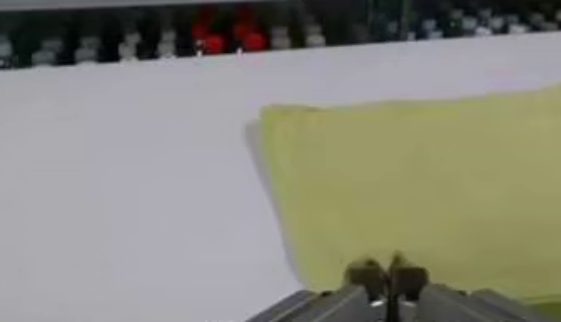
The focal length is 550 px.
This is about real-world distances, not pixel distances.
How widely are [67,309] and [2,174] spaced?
13.0 centimetres

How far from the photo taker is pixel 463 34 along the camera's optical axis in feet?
3.742

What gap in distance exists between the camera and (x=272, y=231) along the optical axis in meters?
0.308

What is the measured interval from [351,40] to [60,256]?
842 mm

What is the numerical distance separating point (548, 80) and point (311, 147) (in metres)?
0.239

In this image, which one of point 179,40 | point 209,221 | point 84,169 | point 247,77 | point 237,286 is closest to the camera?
point 237,286

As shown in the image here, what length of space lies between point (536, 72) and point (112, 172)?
36.7 cm

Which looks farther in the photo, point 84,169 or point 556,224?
point 84,169

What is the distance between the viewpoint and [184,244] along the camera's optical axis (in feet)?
0.989

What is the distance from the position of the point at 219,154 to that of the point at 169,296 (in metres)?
0.122

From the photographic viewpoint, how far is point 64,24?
117.3cm

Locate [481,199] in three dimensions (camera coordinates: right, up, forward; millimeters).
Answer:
(124, -24, 326)

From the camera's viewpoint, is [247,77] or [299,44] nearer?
[247,77]

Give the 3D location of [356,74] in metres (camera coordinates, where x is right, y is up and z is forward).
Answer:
(0.067, 0.075, 0.471)

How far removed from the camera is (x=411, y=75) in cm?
46.8

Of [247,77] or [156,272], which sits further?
[247,77]

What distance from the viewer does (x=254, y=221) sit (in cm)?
31.6

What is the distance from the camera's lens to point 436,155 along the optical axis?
0.365 metres

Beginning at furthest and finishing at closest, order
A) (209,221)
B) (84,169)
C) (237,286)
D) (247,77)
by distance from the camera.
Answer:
(247,77)
(84,169)
(209,221)
(237,286)

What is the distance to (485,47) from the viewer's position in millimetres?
521

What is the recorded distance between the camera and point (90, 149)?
0.380m

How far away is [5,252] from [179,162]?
109 millimetres

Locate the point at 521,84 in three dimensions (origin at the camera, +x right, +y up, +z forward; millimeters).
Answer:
(211, 67, 456)
